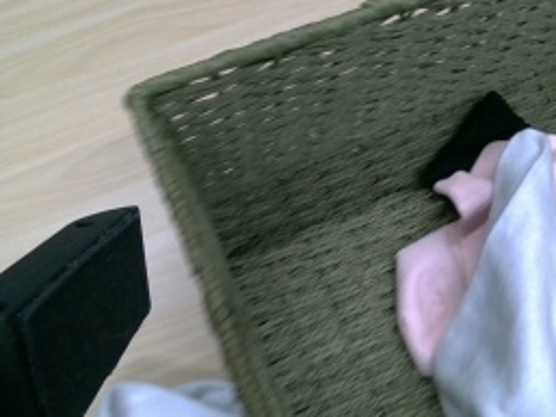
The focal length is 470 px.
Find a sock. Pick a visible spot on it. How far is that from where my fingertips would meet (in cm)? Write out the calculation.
Where the fingertips would meet: pixel (370, 235), depth ≈ 11.2 cm
Sock: pixel (490, 124), depth ≈ 28.2 cm
Forward = object depth - fingertip depth = 28.2 - 11.2 = 17.0 cm
Right of the fingertips ≈ 8.7 cm
Down from the fingertips ≈ -6.4 cm
Distance = √(forward² + right² + down²) = √(17.0² + 8.7² + (-6.4)²) = 20.1 cm
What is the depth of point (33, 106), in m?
0.29
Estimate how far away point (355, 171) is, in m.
0.28
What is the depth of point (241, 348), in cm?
14.4
